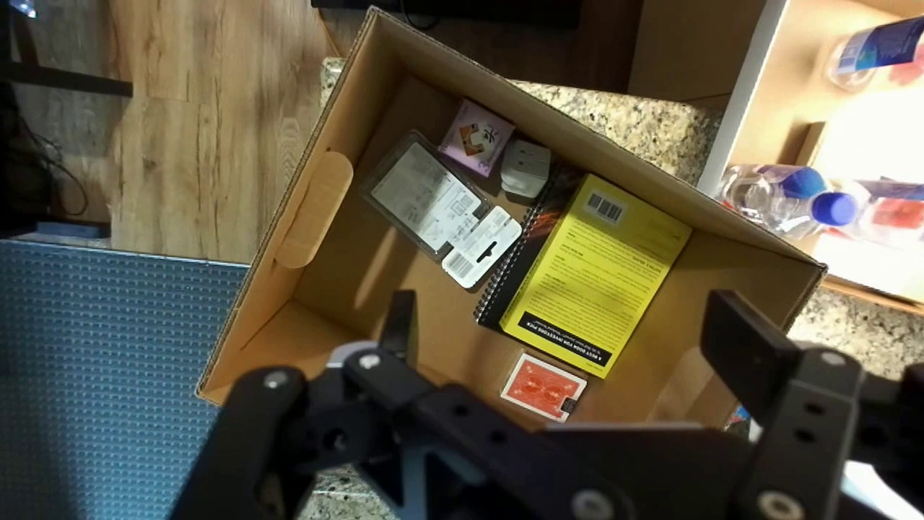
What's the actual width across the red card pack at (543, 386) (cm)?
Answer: 9.3 centimetres
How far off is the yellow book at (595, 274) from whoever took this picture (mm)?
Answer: 619 millimetres
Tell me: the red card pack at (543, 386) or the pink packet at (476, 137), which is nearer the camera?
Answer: the pink packet
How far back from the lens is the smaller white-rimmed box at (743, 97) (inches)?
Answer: 23.7 inches
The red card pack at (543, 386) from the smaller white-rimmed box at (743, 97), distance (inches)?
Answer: 16.3 inches
